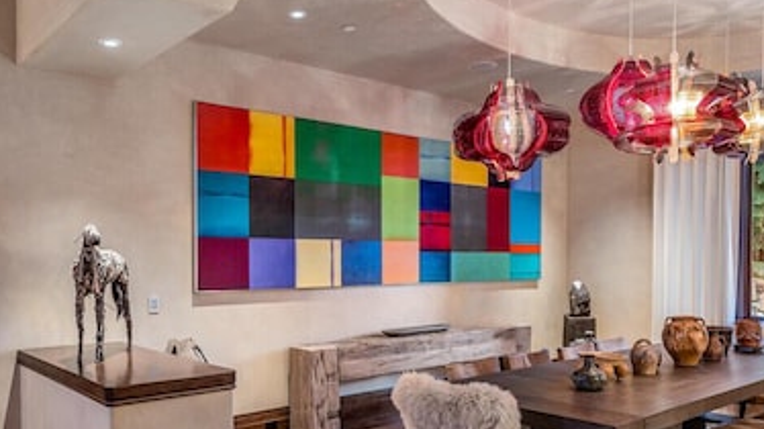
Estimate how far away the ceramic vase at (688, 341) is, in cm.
385.0
